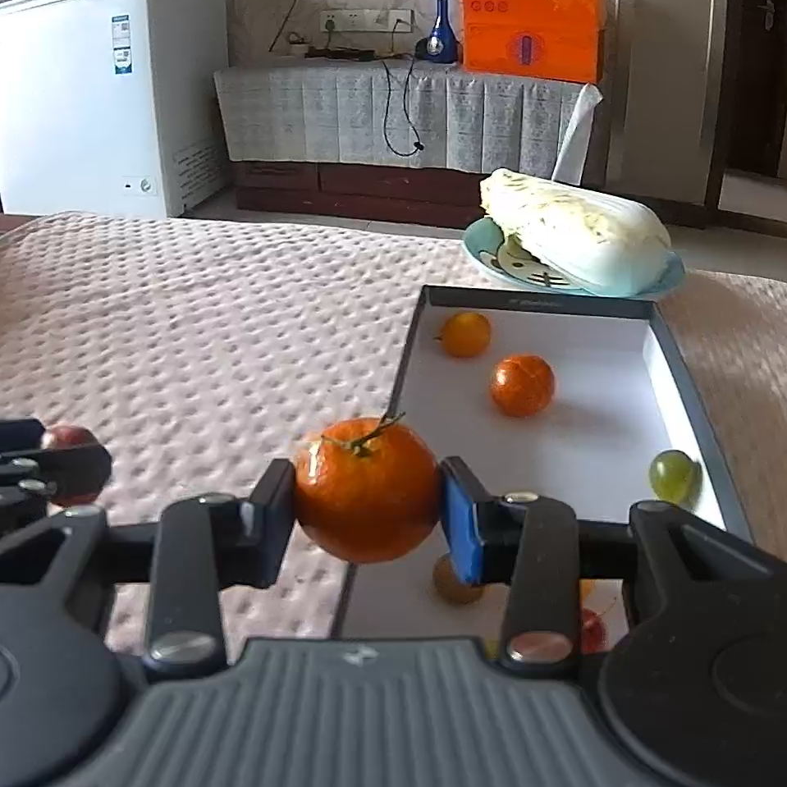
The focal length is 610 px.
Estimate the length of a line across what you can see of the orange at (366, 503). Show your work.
Actual size ≈ 3.3 cm
Edge pixels: (364, 417), (369, 562)
Size in the image = √((369 - 364)² + (562 - 417)²) = 145 px
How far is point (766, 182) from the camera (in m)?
2.642
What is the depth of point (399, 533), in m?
0.126
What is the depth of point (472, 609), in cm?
24.4
